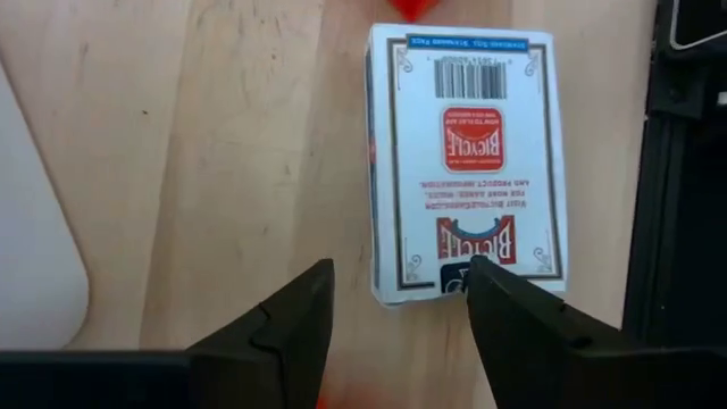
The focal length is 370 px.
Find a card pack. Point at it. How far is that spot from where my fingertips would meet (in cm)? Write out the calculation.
Where the fingertips would meet: pixel (400, 272), depth: about 11.0 cm
Card pack: pixel (465, 160), depth: about 12.2 cm
Forward = object depth - fingertip depth = 12.2 - 11.0 = 1.2 cm
Right of the fingertips: about 2.2 cm
Down from the fingertips: about -3.5 cm
Straight-line distance = sqrt(forward^2 + right^2 + down^2) = sqrt(1.2^2 + 2.2^2 + (-3.5)^2) = 4.3 cm
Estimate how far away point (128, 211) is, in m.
0.123
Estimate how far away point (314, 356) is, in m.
0.080
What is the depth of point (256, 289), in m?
0.130
